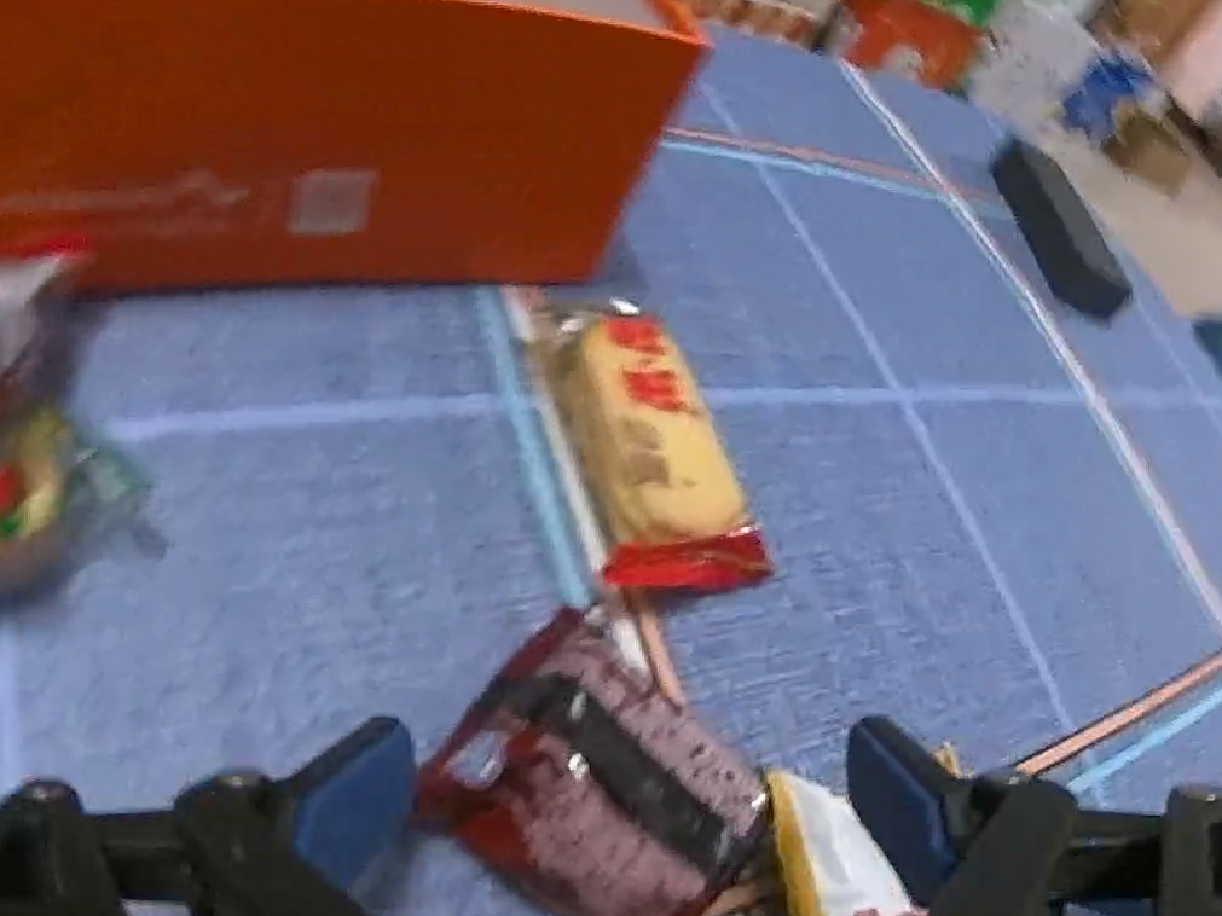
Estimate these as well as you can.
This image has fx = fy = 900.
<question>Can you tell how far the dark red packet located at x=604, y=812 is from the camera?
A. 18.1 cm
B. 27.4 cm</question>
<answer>A</answer>
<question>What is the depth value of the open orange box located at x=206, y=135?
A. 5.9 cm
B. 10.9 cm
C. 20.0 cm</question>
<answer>C</answer>
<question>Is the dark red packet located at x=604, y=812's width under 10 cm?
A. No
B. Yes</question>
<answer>B</answer>
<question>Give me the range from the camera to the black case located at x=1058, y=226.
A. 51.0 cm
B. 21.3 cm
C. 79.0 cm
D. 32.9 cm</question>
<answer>A</answer>
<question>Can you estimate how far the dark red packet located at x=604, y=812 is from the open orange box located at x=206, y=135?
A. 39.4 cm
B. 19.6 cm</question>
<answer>B</answer>
